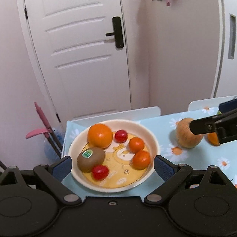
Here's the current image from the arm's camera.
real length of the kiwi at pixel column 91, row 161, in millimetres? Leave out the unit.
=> 65
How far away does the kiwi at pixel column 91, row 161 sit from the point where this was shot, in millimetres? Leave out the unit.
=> 274
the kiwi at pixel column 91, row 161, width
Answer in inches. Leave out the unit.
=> 1.6
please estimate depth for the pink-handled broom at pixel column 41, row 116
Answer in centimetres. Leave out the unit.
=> 46.1
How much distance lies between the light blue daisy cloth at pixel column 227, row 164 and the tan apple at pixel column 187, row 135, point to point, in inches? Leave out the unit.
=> 5.5
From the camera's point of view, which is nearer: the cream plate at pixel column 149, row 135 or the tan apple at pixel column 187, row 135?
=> tan apple
